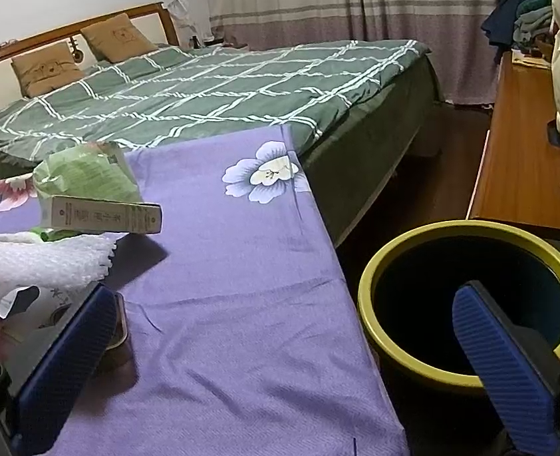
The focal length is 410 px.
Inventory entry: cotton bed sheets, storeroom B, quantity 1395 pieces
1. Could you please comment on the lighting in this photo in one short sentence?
The room is lit well enough to see the main objects, though the floor and the area under the bed are dark.
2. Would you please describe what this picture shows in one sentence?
A gripper's two dark blue fingers frame a bedroom scene with a purple floral cloth holding a small box and some packaging, a dark round bin with a yellow rim, and a bed with a green and white patterned cover behind.
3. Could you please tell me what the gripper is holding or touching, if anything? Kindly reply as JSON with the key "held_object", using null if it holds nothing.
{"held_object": null}
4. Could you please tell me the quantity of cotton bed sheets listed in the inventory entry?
The listed quantity is 1395 pieces.
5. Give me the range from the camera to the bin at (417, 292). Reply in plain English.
Roughly 0.48 metres.
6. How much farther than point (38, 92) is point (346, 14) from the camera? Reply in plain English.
Point (346, 14) is farther by 0.79 metres.
